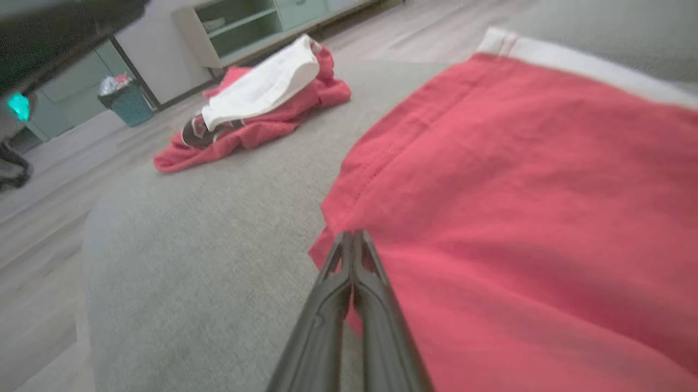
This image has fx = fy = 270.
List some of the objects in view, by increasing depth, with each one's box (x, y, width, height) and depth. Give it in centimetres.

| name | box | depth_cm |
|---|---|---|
| red cloth | [310, 54, 388, 338] | 8.7 |
| white cloth | [201, 35, 120, 95] | 26.8 |
| red cloth | [154, 48, 197, 124] | 28.2 |
| blue trash bin | [99, 82, 55, 45] | 171.8 |
| white cabinet | [172, 0, 202, 69] | 184.8 |

